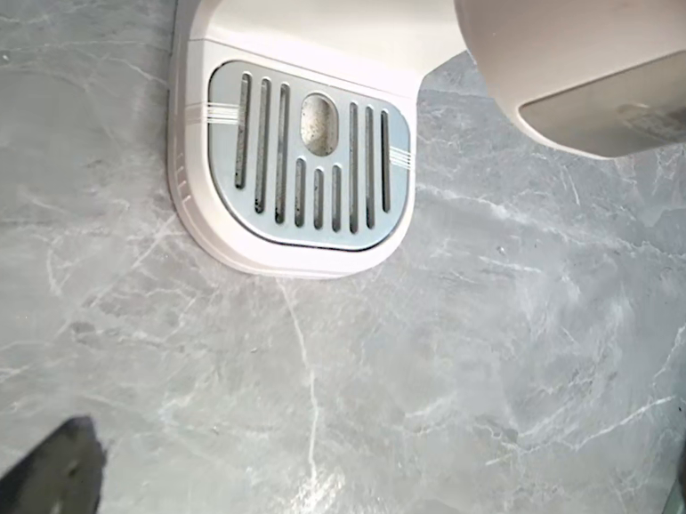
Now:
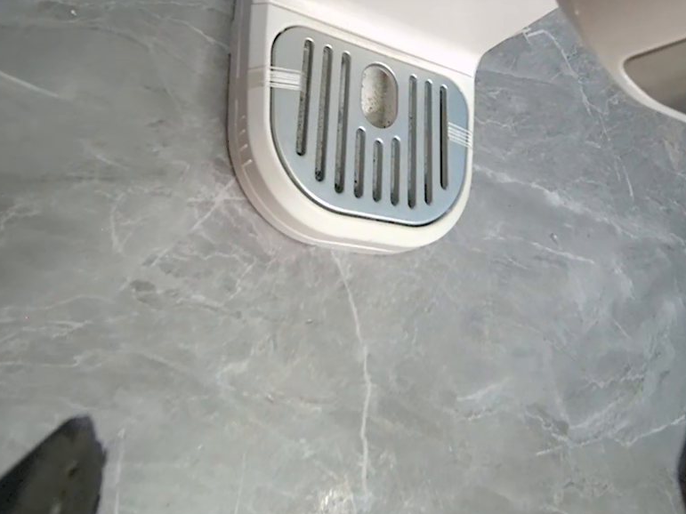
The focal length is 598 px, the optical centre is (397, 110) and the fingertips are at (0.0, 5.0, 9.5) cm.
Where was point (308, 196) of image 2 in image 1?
[248, 229]
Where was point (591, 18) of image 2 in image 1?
[490, 67]
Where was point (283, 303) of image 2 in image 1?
[227, 334]
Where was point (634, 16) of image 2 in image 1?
[526, 66]
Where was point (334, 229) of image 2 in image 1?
[275, 260]
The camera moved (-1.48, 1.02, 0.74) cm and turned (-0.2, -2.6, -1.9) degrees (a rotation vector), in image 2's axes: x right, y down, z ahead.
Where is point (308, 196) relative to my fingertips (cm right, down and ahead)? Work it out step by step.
In image 1: (248, 229)
Lens distortion: small
Without the rotation = (248, 229) rotated by (0.2, 2.6, 1.9) degrees = (273, 221)
Parallax in x = 273 − 308 = -35 px
Pixels from centre = 273 − 397 = -124 px
Depth = (focal length × move right − pixels from centre × move ahead) ÷ parallax = (598 × (-1.48) − (-124) × 0.74) ÷ (-35) = (-885.04 − (-91.76)) ÷ (-35) = -793.28 ÷ (-35) = 22.7 cm
Right of the camera ≈ -3.4 cm
Down from the camera ≈ 3.1 cm
From the fingertips = (right, down, depth) − fingertips = (-3.4, 3.1, 22.7) − (0.0, 5.0, 9.5) = (-3.4, -1.9, 13.2) cm
Between the fingers? no
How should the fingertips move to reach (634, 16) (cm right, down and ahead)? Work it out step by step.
In image 1: (526, 66)
Lens distortion: small
Without the rotation = (526, 66) rotated by (0.2, 2.6, 1.9) degrees = (556, 68)
Parallax in x = 556 − 634 = -78 px
Pixels from centre = 556 − 397 = 159 px
Depth = (focal length × move right − pixels from centre × move ahead) ÷ parallax = (598 × (-1.48) − 159 × 0.74) ÷ (-78) = (-885.04 − 117.66) ÷ (-78) = -1002.7 ÷ (-78) = 12.9 cm
Right of the camera = (x − centre x) × depth ÷ focal length = (634 − 397) × 12.9 ÷ 598 = 5.1 cm
Down from the camera = (y − centre y) × depth ÷ focal length = (16 − 110) × 12.9 ÷ 598 = -2.0 cm
From the fingertips = (right, down, depth) − fingertips = (5.1, -2.0, 12.9) − (0.0, 5.0, 9.5) = (5.1, -7.0, 3.4) cm
Between the fingers? no
